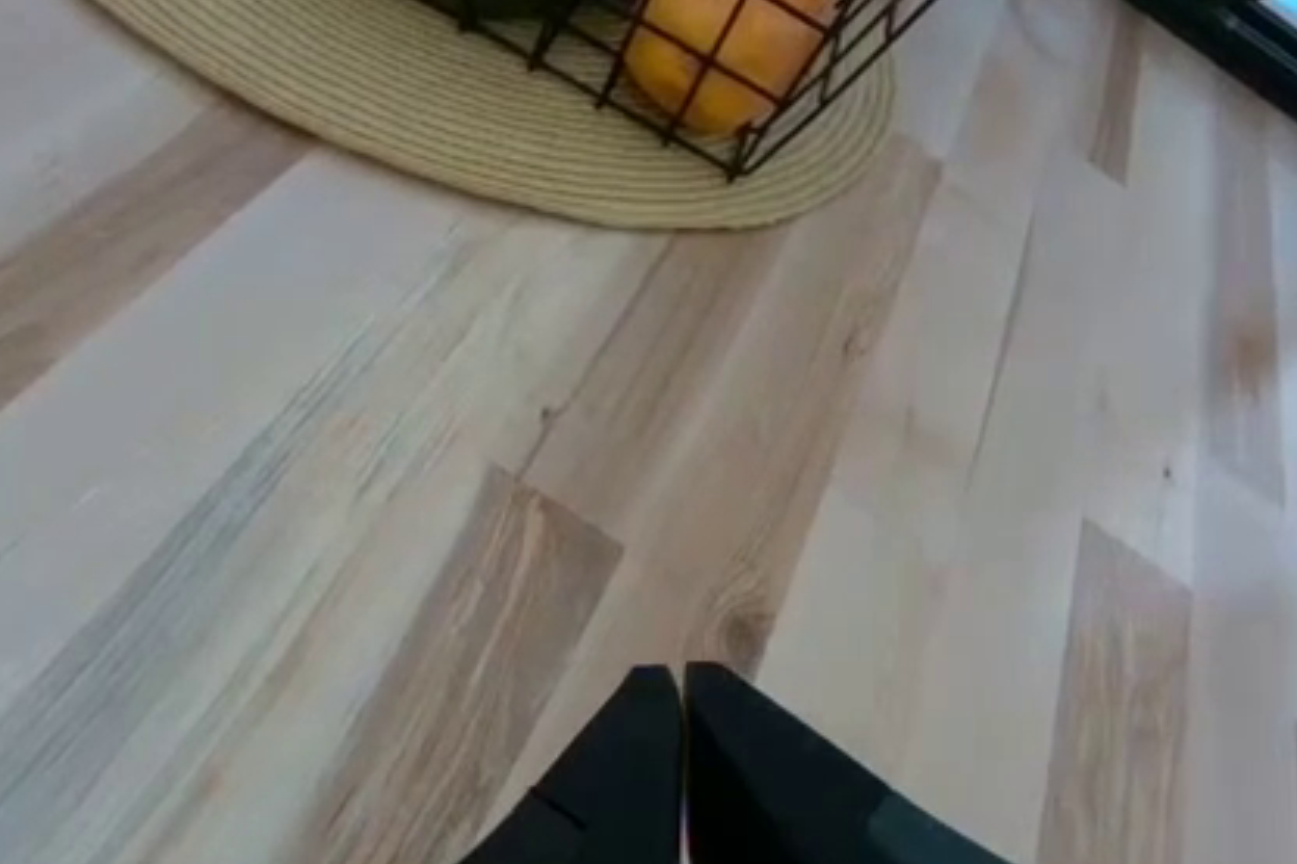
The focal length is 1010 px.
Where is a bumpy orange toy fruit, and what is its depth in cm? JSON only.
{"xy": [771, 42], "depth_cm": 32.8}
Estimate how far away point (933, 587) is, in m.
0.294
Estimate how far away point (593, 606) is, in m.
0.246
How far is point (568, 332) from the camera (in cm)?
28.8
